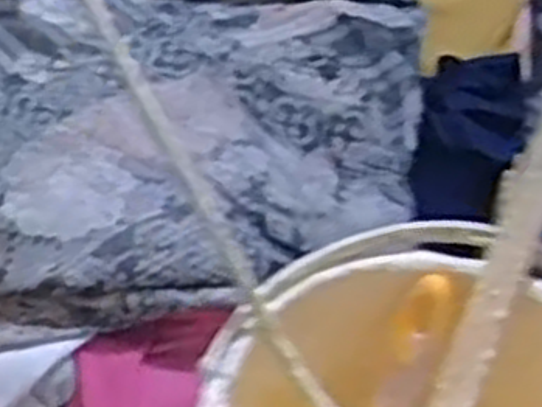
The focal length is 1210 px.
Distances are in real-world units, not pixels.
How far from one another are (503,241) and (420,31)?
0.905 feet

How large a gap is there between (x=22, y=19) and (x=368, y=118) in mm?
217

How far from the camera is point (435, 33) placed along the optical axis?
749 mm

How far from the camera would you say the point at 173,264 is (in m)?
0.630

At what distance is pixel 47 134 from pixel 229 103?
10.7 cm

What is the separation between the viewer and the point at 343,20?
2.424ft

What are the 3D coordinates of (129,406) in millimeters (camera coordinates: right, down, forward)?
(-75, 107, 639)

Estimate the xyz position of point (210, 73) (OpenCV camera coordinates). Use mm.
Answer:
(-35, -76, 709)

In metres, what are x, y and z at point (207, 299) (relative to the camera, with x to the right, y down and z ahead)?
(-0.033, 0.050, 0.633)

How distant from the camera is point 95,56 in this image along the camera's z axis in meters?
0.696

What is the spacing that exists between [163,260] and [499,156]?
0.653 feet

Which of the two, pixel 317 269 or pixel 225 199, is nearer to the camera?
pixel 317 269

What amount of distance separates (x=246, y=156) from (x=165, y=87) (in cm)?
7.0

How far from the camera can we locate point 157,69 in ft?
2.326

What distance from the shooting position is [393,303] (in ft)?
1.684

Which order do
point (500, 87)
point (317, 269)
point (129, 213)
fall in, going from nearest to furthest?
1. point (317, 269)
2. point (129, 213)
3. point (500, 87)

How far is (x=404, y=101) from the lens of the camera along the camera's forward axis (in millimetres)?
709

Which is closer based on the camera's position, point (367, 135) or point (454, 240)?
point (454, 240)

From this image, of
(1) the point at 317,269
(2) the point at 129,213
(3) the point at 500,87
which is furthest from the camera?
(3) the point at 500,87

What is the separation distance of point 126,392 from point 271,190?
0.133 meters

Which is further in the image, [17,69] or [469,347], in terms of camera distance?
[17,69]

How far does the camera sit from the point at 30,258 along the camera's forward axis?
0.635 metres

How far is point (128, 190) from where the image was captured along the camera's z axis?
64.6 cm
